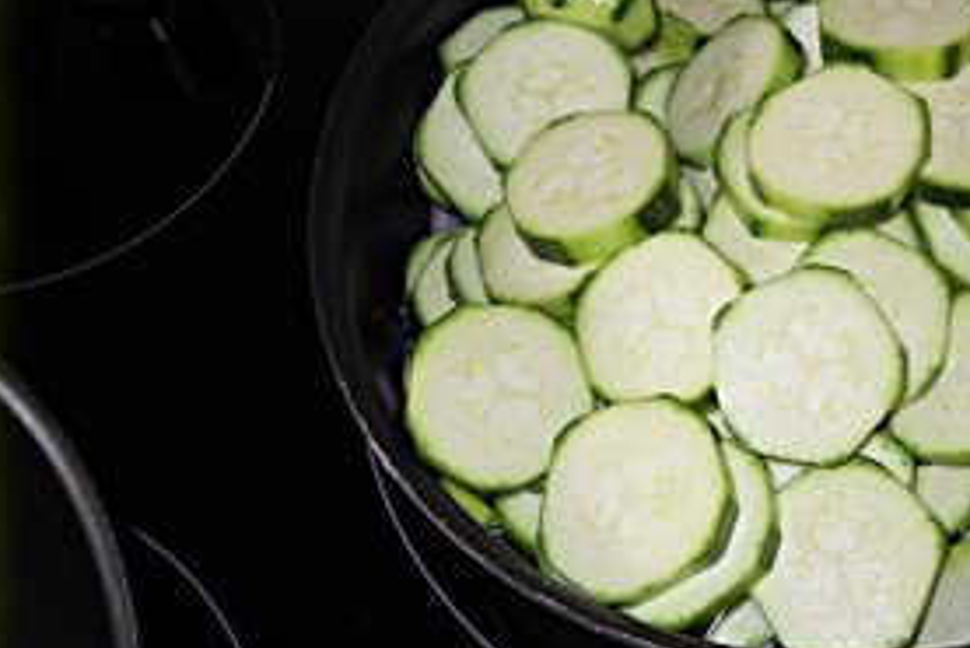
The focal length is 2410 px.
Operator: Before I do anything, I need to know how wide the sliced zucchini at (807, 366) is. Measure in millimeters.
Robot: about 49 millimeters
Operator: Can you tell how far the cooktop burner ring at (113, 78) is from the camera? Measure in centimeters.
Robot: about 73.2 centimeters
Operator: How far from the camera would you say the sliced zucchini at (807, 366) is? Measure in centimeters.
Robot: about 60.5 centimeters
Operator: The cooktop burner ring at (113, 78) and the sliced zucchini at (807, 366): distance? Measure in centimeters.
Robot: about 25.8 centimeters
